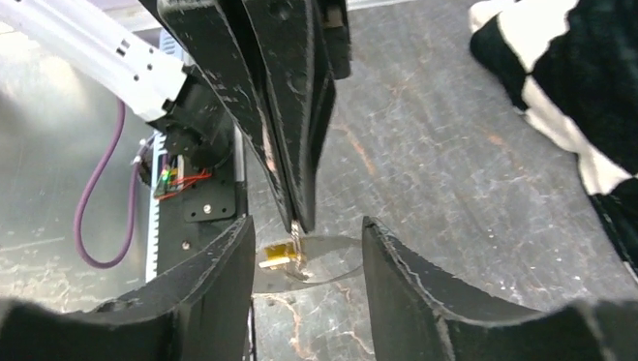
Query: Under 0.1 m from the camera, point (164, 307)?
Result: Yes.
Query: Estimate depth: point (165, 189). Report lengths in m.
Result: Roughly 0.548 m.
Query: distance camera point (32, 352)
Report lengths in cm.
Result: Roughly 3.7 cm.
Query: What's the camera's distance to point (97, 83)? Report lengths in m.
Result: Roughly 0.639 m.
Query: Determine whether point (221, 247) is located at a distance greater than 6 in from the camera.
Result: No.
